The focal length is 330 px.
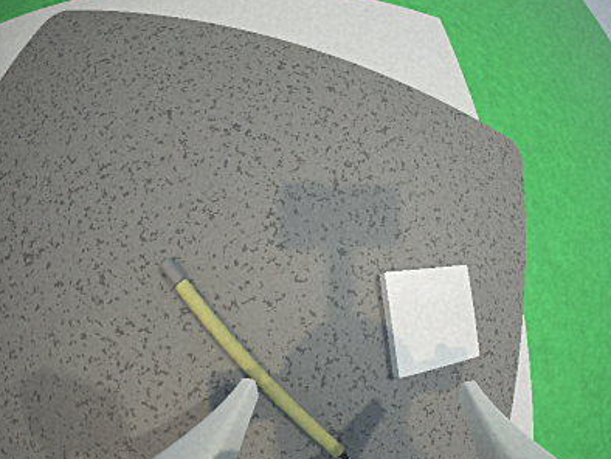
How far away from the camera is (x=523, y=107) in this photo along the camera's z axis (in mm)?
1272

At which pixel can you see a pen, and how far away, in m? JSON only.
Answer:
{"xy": [248, 362], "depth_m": 0.146}

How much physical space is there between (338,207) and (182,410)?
13.8 cm

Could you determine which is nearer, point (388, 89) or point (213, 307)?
point (213, 307)

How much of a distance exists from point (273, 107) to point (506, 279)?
7.72 inches

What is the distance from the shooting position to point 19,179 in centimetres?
15.1

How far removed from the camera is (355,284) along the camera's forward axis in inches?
6.91

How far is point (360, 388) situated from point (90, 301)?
151 mm

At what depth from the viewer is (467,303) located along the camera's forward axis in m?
0.179

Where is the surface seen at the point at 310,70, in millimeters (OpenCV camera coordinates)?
(0, -110, 211)

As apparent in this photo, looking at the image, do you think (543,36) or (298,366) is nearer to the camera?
(298,366)

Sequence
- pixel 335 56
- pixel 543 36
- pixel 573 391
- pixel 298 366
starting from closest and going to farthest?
pixel 298 366 → pixel 335 56 → pixel 573 391 → pixel 543 36

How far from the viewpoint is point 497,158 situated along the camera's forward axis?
229 mm

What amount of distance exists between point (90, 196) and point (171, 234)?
56 mm

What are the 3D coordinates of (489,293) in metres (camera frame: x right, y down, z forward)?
(0.123, 0.042, 0.192)

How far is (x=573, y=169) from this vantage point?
125.8 centimetres

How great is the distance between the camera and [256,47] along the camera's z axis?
0.208 meters

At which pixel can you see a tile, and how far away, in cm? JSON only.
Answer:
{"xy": [428, 318], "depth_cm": 17.1}

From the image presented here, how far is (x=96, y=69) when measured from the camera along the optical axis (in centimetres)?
18.0
